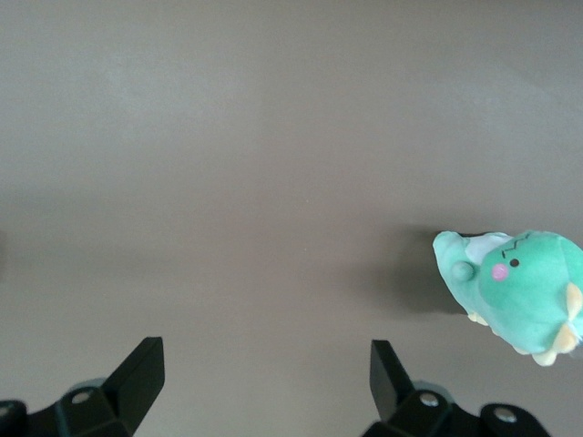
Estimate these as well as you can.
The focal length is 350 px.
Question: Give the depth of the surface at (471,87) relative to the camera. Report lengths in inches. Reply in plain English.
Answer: The surface at (471,87) sits 18 inches from the camera.

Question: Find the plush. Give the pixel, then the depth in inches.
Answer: (519,291), 13 inches

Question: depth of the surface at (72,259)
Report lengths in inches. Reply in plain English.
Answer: Relative to the camera, the surface at (72,259) sits at a depth of 20 inches.

